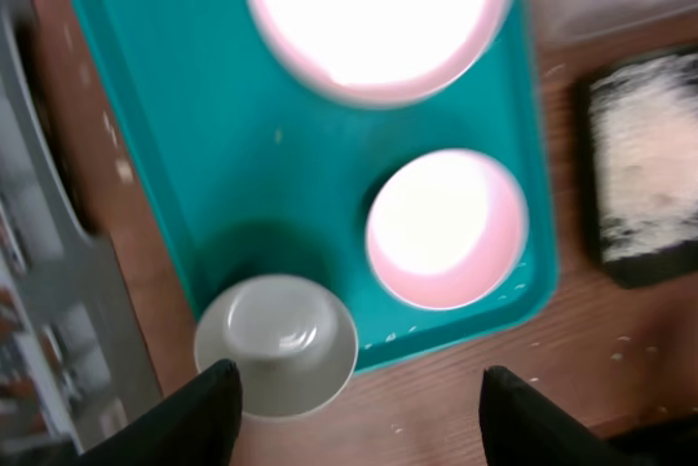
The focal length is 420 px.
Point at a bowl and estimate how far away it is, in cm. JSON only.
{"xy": [446, 232], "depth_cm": 34.5}
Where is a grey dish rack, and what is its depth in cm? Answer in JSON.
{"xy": [73, 348], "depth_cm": 26.3}
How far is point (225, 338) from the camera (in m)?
0.34
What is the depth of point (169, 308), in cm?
34.4
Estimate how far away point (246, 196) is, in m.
0.33
